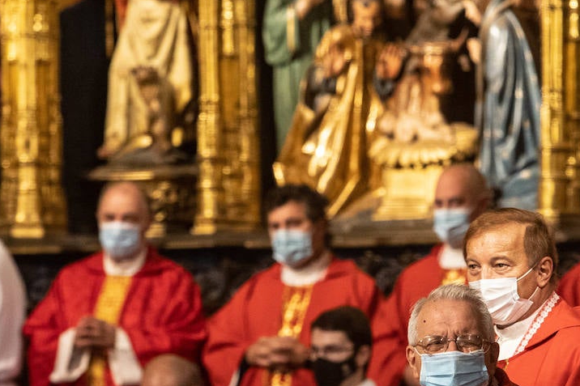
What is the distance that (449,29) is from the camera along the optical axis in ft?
66.5

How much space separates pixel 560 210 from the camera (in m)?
19.0

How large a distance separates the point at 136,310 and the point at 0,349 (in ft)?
2.36

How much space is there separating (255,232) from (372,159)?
805 millimetres

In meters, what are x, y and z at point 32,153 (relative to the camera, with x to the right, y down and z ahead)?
(-1.53, -0.24, 21.00)

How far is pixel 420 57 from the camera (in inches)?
794

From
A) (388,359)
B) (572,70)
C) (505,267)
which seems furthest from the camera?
(572,70)

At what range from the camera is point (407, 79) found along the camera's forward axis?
66.6 feet

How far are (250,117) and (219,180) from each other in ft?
1.57

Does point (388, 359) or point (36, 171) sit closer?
point (388, 359)

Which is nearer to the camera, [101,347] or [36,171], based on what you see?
[101,347]

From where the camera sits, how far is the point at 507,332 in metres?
9.81

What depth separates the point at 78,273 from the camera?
60.3ft

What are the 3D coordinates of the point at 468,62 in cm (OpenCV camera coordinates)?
(103, -75, 2025)

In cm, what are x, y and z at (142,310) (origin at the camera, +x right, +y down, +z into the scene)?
(-75, 59, 1783)

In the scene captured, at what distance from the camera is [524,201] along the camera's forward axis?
19626mm

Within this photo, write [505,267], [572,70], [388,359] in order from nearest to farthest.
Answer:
[505,267]
[388,359]
[572,70]

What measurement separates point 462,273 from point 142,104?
4915 millimetres

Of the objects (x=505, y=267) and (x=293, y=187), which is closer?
(x=505, y=267)

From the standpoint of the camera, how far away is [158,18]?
21.4 meters

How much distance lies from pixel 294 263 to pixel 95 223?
16.6 ft

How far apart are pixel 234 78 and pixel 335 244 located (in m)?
1.52

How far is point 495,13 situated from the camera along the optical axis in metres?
19.9
